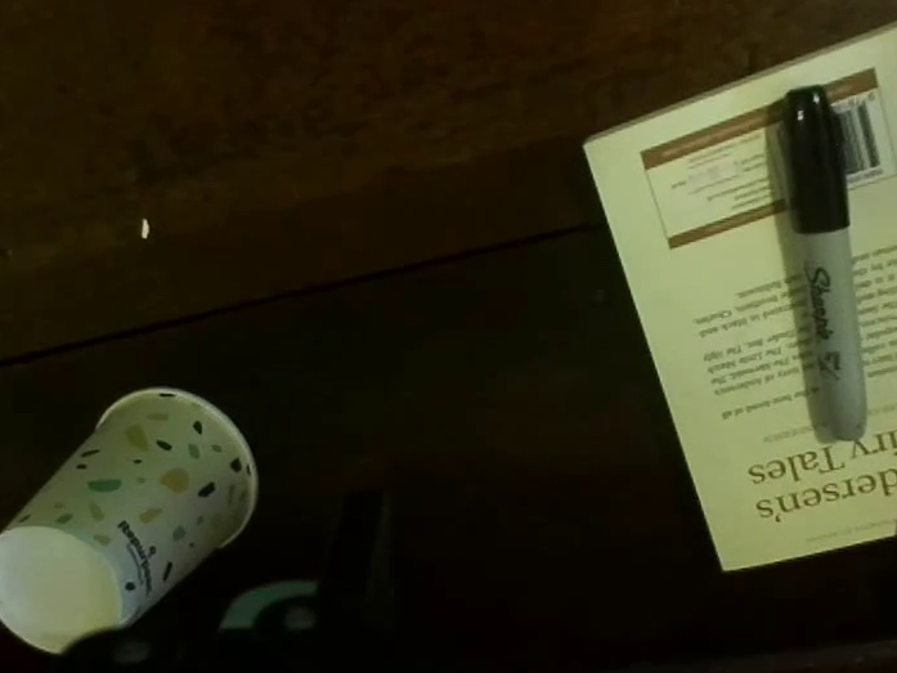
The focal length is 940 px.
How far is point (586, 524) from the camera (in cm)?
45.2
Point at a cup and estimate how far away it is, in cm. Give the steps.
Position in the image: (142, 503)
Opposite edges: (12, 632), (226, 417)
Span in the image = √((226 − 12)² + (632 − 417)²) = 303 px
True span ≈ 13.3 cm
Depth = focal length × true span ÷ span in the image = 940 × 13.3 ÷ 303 = 41.3 cm
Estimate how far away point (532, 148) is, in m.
0.392
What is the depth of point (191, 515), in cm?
42.4
